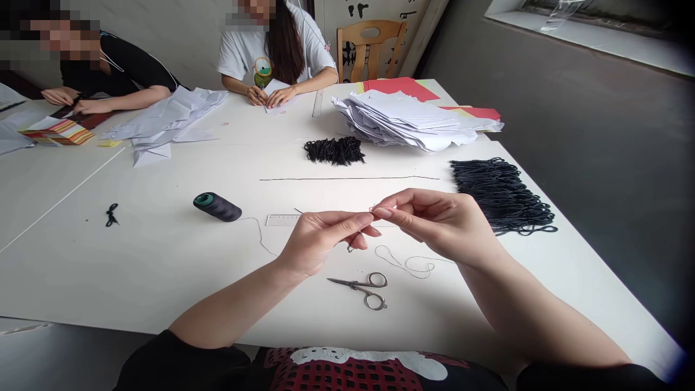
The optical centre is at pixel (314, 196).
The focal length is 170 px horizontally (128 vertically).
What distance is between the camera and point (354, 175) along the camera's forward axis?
17.75 inches

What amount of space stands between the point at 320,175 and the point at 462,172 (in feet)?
1.147

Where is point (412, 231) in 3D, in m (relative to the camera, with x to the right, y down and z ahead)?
(0.089, 0.042, 0.156)

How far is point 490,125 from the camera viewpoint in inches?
20.09

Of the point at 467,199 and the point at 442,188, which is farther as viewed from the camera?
the point at 442,188

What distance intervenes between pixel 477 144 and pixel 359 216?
564 mm

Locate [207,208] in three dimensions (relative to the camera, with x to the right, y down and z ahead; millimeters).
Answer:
(-205, 32, 328)

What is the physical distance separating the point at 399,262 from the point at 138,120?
116.0cm

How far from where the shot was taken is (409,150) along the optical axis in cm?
49.6

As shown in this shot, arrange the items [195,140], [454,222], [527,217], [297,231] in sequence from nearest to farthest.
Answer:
[454,222] → [297,231] → [527,217] → [195,140]

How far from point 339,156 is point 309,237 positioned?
1.198ft

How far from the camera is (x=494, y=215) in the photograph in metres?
0.353

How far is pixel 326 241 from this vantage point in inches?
6.56

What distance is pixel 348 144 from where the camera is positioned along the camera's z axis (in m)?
0.481

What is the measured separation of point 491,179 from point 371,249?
1.178 ft

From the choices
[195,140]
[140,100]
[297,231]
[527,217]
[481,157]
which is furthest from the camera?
[140,100]

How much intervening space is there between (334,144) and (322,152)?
49 mm

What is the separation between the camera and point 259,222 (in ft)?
1.297

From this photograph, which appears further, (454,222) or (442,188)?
(442,188)

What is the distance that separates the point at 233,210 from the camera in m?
0.375

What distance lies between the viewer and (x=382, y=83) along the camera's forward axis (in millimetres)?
789

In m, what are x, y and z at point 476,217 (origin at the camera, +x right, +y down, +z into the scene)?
(0.138, 0.024, 0.146)

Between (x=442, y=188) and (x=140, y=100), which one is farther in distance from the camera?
(x=140, y=100)
